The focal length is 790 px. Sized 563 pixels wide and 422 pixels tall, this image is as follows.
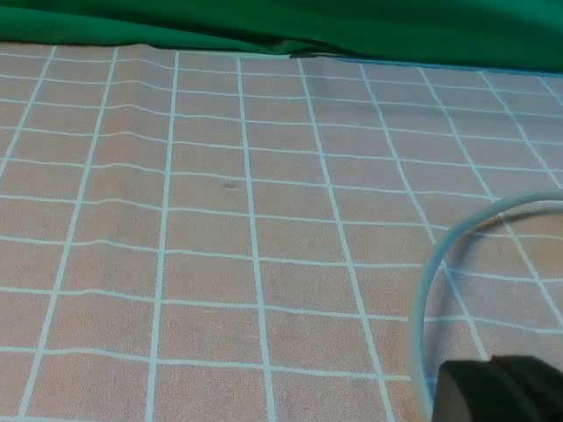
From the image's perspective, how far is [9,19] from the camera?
0.599 m

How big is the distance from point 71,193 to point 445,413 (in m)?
0.355

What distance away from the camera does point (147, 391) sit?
31.9cm

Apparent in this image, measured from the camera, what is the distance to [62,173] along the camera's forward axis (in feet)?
1.483

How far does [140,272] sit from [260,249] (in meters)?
0.066

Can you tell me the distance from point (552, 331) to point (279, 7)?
1.157ft

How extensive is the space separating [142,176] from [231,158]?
61 mm

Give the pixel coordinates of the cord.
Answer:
(419,307)

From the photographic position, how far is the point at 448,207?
470 mm

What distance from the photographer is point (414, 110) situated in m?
0.578

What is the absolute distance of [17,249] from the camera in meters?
0.386

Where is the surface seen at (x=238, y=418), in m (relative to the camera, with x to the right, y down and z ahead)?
(-0.017, 0.083, 0.313)

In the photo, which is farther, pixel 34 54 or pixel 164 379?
pixel 34 54

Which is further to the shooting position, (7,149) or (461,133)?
(461,133)

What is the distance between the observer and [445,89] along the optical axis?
618mm

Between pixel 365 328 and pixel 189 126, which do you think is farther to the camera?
pixel 189 126

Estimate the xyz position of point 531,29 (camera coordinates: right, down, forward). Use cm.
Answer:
(19.3, -14.2, 64.6)

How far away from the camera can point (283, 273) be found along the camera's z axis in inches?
15.68
